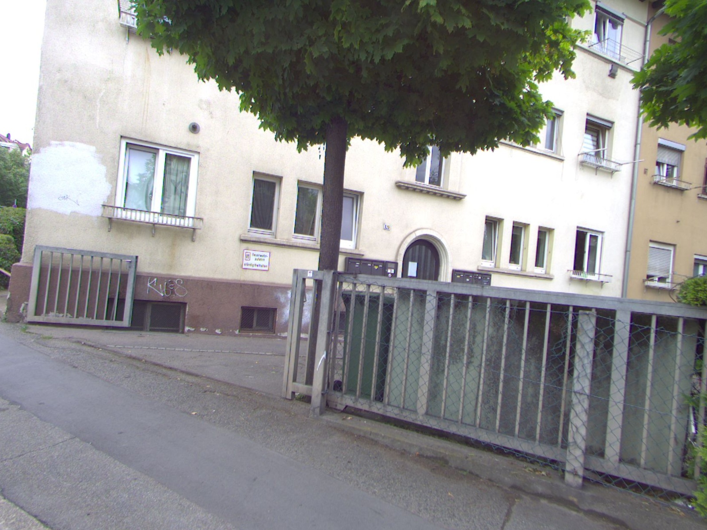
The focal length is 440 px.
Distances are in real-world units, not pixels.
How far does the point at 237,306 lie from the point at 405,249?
365 centimetres

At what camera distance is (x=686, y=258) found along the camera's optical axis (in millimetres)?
13373

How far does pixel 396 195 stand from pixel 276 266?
9.65ft

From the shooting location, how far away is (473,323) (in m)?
3.33

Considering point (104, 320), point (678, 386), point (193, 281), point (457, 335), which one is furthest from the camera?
point (193, 281)

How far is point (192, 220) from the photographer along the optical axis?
757cm

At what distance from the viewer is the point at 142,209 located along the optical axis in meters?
7.37

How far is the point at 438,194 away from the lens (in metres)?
9.61

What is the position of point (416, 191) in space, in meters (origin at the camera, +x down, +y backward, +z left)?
(-1.53, -9.41, -1.35)

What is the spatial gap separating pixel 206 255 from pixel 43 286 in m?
2.39

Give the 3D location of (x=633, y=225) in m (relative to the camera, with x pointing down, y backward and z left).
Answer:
(-1.07, -12.36, -7.95)

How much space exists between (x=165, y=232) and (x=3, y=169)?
2560 inches

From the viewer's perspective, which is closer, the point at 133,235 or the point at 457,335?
the point at 457,335

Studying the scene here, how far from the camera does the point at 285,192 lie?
27.1ft

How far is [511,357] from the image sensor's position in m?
3.20

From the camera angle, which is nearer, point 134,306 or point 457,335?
point 457,335

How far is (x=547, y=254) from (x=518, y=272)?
1.27m

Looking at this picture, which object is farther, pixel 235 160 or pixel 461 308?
pixel 235 160

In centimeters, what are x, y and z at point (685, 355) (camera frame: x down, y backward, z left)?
(54, -268, -206)

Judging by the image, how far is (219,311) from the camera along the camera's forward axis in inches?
302

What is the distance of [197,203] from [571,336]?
6405 millimetres

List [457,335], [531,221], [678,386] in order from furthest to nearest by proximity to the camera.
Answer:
1. [531,221]
2. [457,335]
3. [678,386]

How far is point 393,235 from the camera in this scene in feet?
30.2
